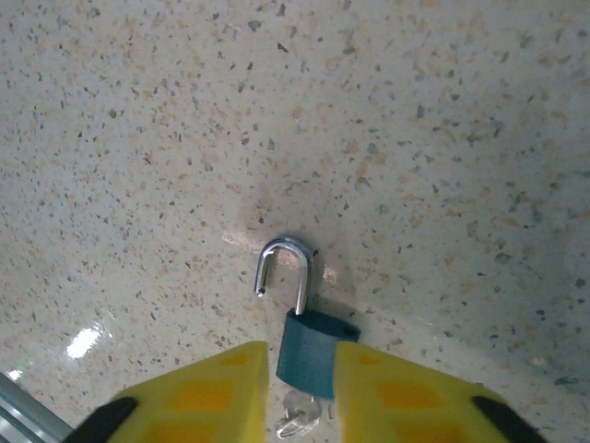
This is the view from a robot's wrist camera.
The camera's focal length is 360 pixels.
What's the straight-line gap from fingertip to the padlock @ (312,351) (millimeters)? 22 millimeters
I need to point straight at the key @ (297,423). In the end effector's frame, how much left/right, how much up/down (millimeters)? 1 millimeter to the left, then 57 millimeters down
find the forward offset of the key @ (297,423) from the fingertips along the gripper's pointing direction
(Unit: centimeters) 2.2 centimeters
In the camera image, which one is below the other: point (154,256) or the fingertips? the fingertips
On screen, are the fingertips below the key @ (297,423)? no
